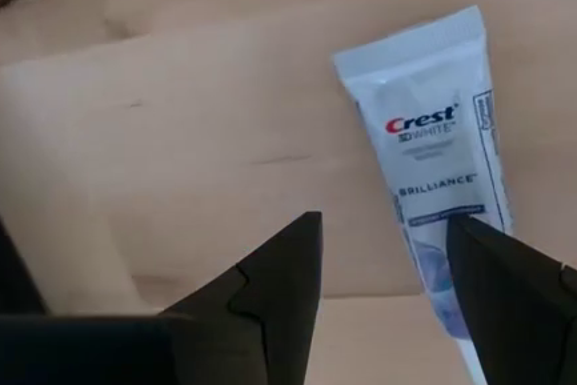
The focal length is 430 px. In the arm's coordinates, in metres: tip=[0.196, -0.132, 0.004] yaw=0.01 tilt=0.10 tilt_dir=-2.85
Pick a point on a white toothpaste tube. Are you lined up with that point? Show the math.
White toothpaste tube: pixel (432, 156)
Spot straight below the gripper: (390, 189)
Offset right in the picture ≈ 0.010 m
Offset up in the picture ≈ 0.020 m
Picture right, in the arm's axes = (cos(yaw), sin(yaw)) = (cos(0.01), sin(0.01)) = (1.000, 0.010)
Picture up, in the arm's axes = (-sin(yaw), cos(yaw)) = (-0.010, 1.000)
Move = offset right * picture right + offset up * picture up = 0.010 * (1.000, 0.010) + 0.020 * (-0.010, 1.000) = (0.010, 0.020) m
Target = tip + move = (0.196, -0.132) + (0.010, 0.020) = (0.206, -0.112) m
Distance to move = sqrt(0.010^2 + 0.020^2) = 0.022 m
Lined up (within 0.02 m)? 0.022 >= 0.02, so no
